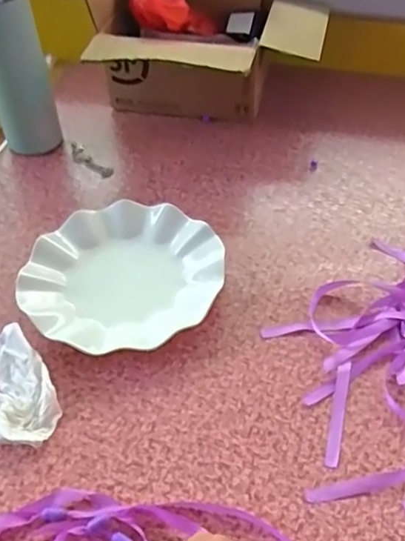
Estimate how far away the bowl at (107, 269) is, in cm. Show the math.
Edge pixels: (16, 278), (224, 278)
Real size: about 20.2 cm
Apparent size = 224 - 16 = 208 px
Focal length: about 570 px
Depth = focal length * real size / apparent size = 570 * 20.2 / 208 = 55.4 cm
